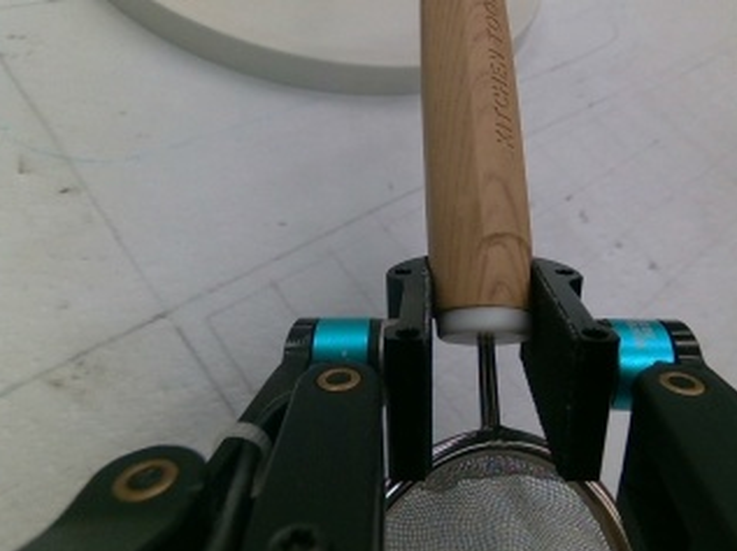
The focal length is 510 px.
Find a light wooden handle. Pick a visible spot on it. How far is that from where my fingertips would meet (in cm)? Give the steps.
Where the fingertips would meet: at (476, 307), depth ~ 11.2 cm
Light wooden handle: at (473, 136), depth ~ 8.8 cm
Ahead = object depth - fingertip depth = 8.8 - 11.2 = -2.4 cm
Right of the fingertips ~ -0.3 cm
Down from the fingertips ~ -3.1 cm
Straight-line distance = sqrt(ahead**2 + right**2 + down**2) = sqrt((-2.4)**2 + (-0.3)**2 + (-3.1)**2) = 3.9 cm
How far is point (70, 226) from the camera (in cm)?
13.0
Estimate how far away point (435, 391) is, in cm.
13.4
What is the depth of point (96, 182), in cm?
13.9
